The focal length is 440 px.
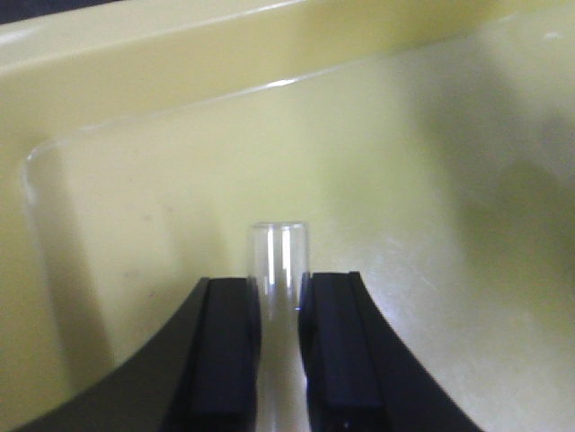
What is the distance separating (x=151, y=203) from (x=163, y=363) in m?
0.10

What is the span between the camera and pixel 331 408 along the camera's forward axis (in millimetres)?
70

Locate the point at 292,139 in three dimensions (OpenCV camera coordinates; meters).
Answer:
(0.006, -0.024, 0.178)

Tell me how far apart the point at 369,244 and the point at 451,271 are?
0.03 meters

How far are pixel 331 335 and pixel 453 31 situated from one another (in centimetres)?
16.6

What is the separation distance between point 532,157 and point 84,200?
0.592ft

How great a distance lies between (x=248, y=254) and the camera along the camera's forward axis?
15.9 cm

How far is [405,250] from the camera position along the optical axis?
172 millimetres

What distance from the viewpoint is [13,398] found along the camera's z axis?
4.55 inches

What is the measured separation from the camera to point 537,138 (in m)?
0.19

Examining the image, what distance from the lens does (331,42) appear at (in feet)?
0.58

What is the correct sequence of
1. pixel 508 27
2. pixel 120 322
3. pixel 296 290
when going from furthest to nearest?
pixel 508 27
pixel 120 322
pixel 296 290

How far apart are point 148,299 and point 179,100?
0.244 ft

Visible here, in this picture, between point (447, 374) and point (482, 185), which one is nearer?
point (447, 374)

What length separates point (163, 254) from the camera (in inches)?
6.25

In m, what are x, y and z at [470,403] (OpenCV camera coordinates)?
(0.070, 0.074, 0.161)

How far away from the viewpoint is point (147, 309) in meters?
0.15

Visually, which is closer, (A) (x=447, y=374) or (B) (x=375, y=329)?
(B) (x=375, y=329)

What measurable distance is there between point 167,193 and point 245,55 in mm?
59

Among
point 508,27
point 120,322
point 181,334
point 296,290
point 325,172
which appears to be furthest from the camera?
point 508,27

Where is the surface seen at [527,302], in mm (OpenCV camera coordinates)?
(97, 40, 173)

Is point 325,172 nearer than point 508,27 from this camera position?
Yes

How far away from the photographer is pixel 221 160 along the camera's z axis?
0.17 metres
